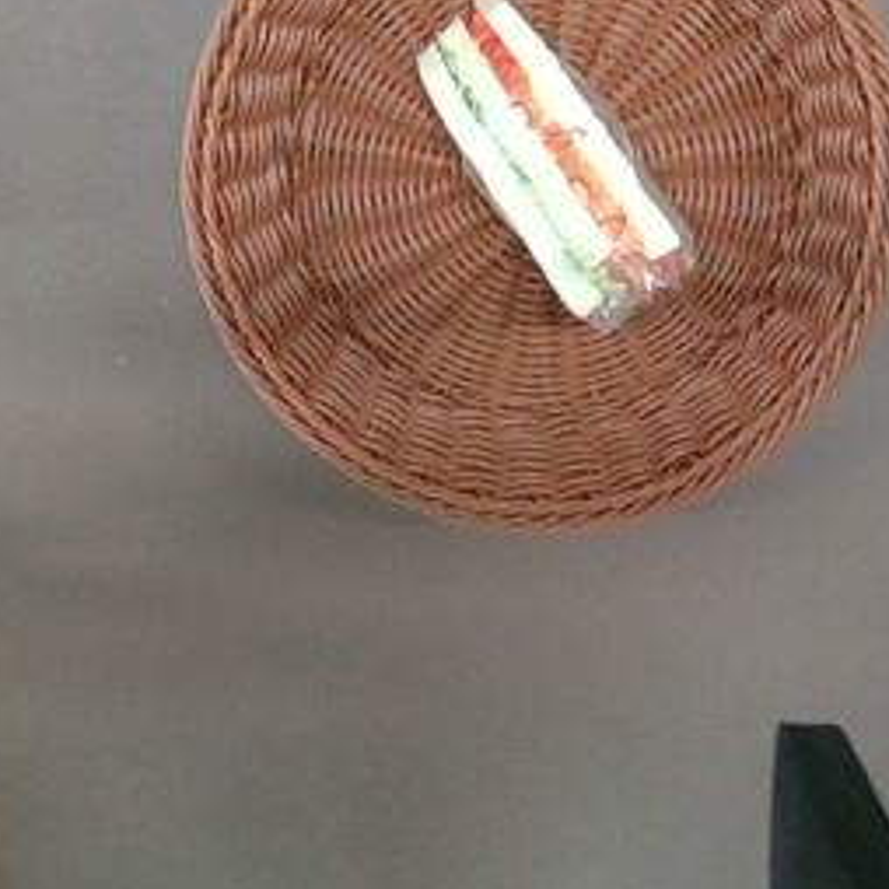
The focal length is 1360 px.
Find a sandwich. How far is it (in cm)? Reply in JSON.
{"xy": [547, 155], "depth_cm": 50.7}
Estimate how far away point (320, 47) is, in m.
0.576
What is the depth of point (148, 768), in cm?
66.6
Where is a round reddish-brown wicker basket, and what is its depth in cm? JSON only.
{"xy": [299, 257], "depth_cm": 59.4}
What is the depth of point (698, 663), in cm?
65.1
